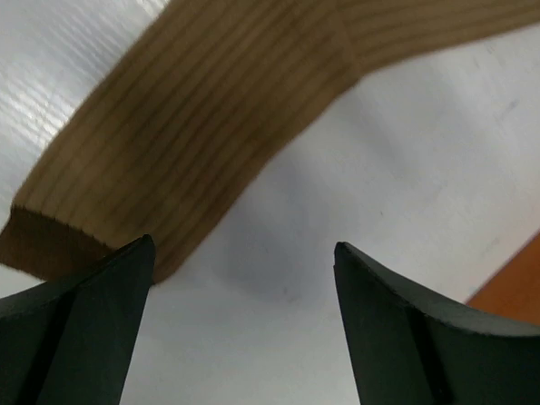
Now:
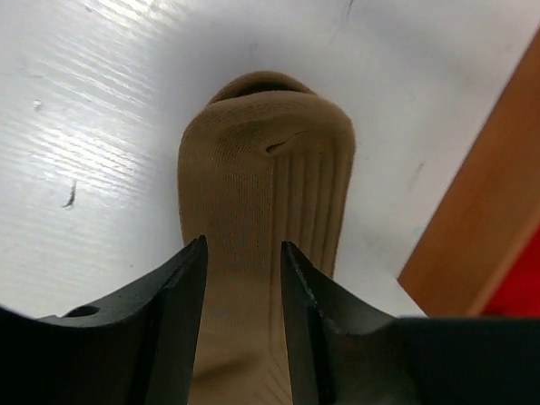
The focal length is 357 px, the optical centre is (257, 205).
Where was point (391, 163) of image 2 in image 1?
[483, 233]
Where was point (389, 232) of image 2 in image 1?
[457, 287]
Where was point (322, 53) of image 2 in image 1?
[482, 134]
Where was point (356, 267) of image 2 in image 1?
hidden
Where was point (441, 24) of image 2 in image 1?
out of view
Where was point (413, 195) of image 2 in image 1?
[485, 263]
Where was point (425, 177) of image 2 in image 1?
[498, 251]
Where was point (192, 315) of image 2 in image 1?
on the gripper
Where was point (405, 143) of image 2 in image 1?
[498, 221]
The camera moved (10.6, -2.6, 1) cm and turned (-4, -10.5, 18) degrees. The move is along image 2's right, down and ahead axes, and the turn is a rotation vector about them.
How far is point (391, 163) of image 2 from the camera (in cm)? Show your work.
In image 1: (483, 233)
Lens distortion: small
Without the rotation = (483, 233) rotated by (4, 10.5, -18) degrees = (581, 117)
Shift in x = 581 - 391 = 190 px
Pixels from centre = 581 - 257 = 324 px
Depth = (focal length * move right - pixels from centre * move ahead) / shift = (357 * 10.6 - 324 * 1) / 190 = (3784.2 - 324) / 190 = 3460.2 / 190 = 18.2 cm
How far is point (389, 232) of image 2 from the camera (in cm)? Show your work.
In image 1: (457, 287)
Lens distortion: small
Without the rotation = (457, 287) rotated by (4, 10.5, -18) degrees = (566, 186)
Shift in x = 566 - 389 = 177 px
Pixels from centre = 566 - 257 = 309 px
Depth = (focal length * move right - pixels from centre * move ahead) / shift = (357 * 10.6 - 309 * 1) / 177 = (3784.2 - 309) / 177 = 3475.2 / 177 = 19.6 cm
